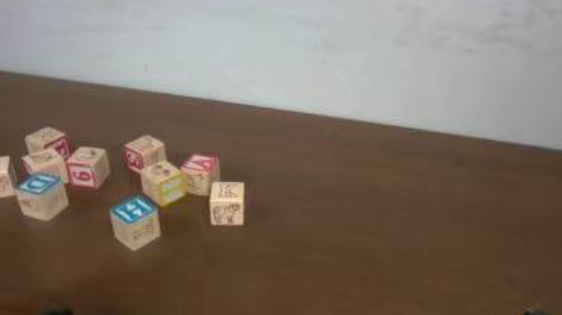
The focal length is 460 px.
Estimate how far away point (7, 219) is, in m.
0.42
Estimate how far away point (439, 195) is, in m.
0.50
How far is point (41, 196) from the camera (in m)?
0.41
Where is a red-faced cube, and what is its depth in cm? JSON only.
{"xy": [90, 161], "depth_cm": 45.6}
